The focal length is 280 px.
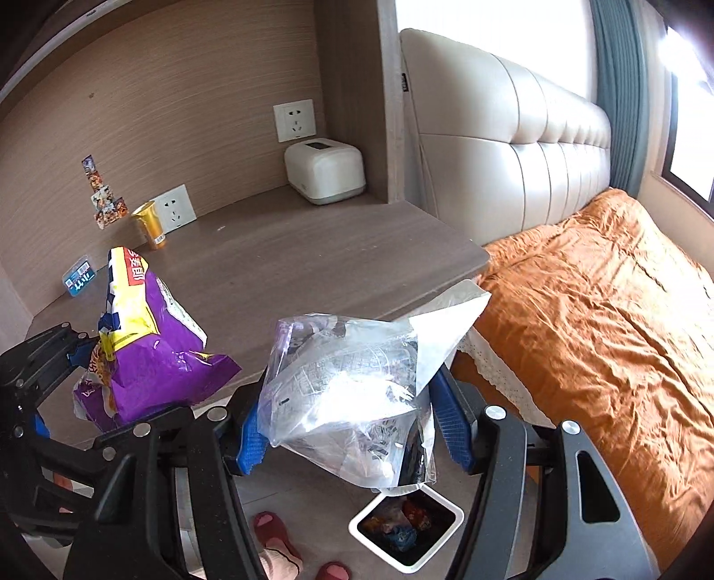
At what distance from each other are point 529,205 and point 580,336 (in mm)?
408

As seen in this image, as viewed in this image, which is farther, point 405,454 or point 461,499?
point 461,499

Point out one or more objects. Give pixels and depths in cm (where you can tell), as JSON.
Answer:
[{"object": "wooden desk", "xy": [290, 263], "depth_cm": 34.7}, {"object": "gold cup", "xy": [150, 223], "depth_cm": 39.4}, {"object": "clear silvery plastic wrapper", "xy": [353, 379]}, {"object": "small blue packet", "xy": [80, 275]}, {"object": "orange cover", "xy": [603, 312]}, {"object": "white trash bin", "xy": [406, 531]}]

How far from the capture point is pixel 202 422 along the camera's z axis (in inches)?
2.62

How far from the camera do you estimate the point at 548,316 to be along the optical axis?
1.841 ft

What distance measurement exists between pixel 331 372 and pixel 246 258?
32.3cm

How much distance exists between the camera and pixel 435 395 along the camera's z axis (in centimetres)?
9.4

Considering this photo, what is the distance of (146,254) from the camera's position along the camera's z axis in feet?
1.39

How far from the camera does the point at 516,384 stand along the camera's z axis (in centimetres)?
55.0

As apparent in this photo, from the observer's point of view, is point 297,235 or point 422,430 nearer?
point 422,430

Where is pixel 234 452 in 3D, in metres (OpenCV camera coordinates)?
(-0.034, 0.044, 0.061)

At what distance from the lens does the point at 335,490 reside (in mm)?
754

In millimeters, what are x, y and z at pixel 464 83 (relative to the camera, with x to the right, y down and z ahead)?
(240, -466, 441)

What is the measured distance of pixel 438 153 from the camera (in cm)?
54.8

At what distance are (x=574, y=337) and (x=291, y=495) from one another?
3.246ft

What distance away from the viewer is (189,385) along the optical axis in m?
0.11

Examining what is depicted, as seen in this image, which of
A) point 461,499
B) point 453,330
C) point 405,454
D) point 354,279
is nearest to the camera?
point 405,454

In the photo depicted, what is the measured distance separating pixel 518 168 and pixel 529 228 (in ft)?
0.69
